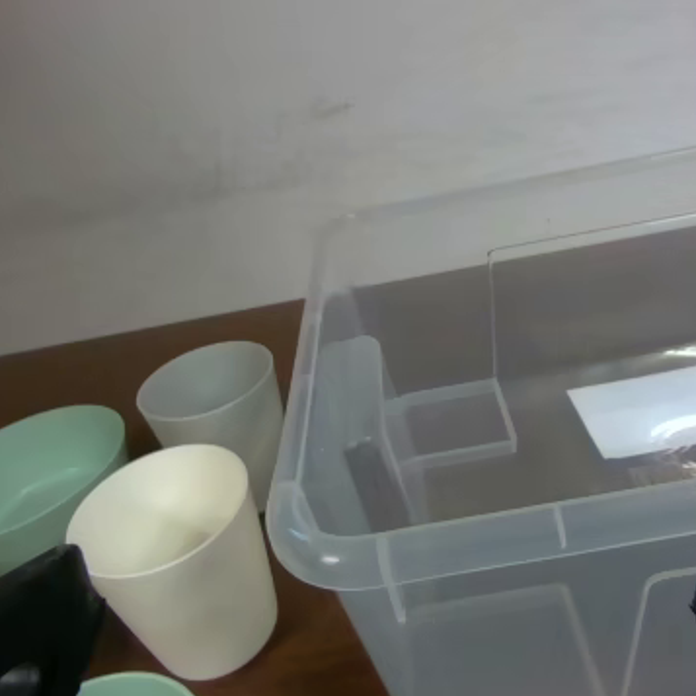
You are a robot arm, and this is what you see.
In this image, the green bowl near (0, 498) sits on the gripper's left.
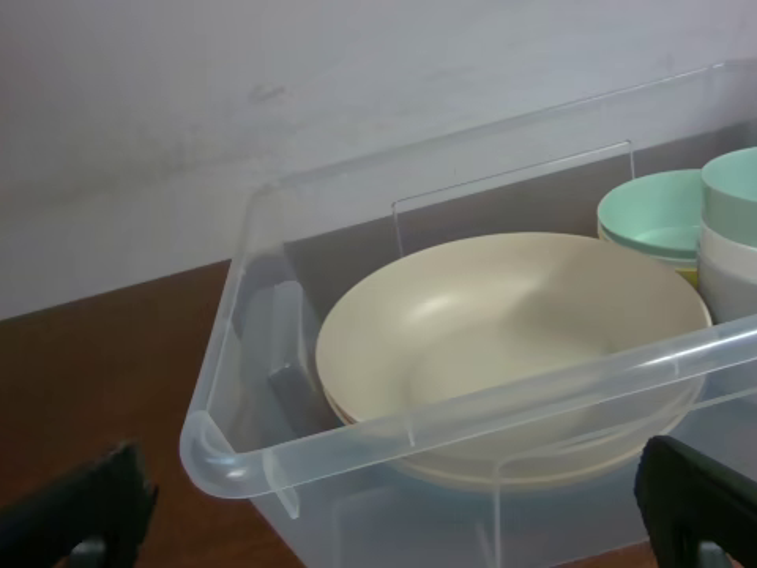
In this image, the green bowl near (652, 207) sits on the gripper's right.
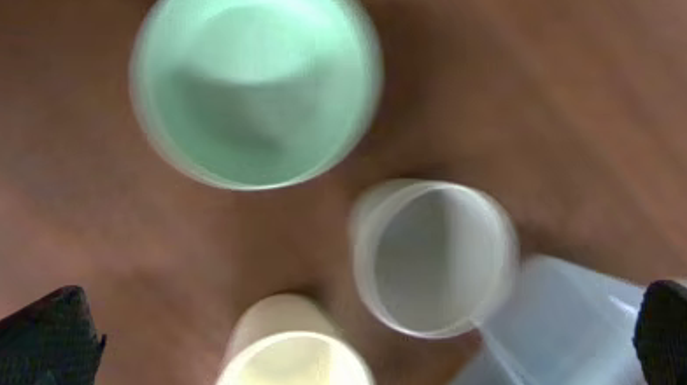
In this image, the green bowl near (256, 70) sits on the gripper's left.
